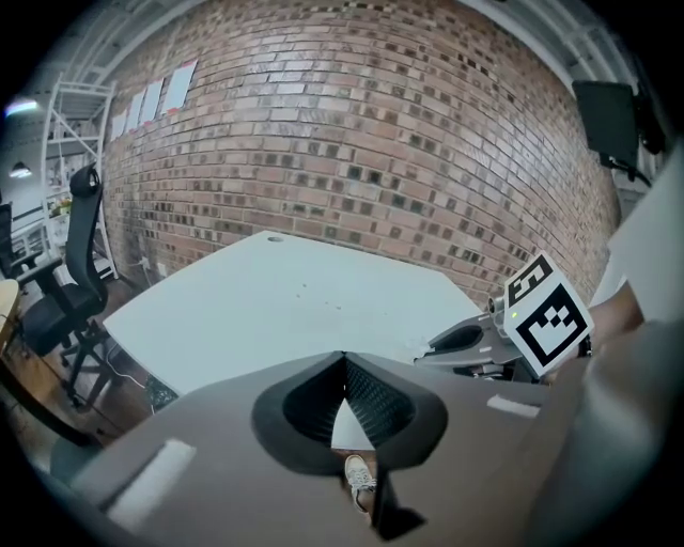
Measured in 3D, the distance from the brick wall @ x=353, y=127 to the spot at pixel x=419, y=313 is 64.0 cm.
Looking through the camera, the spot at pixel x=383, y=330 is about 25.7 cm away.
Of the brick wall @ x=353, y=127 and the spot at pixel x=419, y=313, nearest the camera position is the spot at pixel x=419, y=313.
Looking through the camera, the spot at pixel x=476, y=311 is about 39.1 cm away.
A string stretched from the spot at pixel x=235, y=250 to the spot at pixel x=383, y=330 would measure 42.4 cm.
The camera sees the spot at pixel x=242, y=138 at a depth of 47.7 cm.
